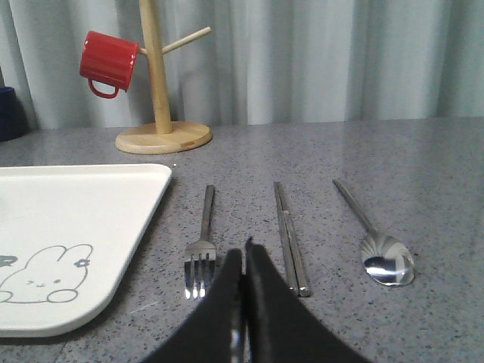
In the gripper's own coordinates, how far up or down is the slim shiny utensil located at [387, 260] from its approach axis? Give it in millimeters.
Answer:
down 84 mm
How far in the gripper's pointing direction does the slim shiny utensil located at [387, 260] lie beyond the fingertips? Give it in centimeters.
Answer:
13.5 cm
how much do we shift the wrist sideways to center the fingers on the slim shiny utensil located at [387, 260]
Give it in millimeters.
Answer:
right 103 mm
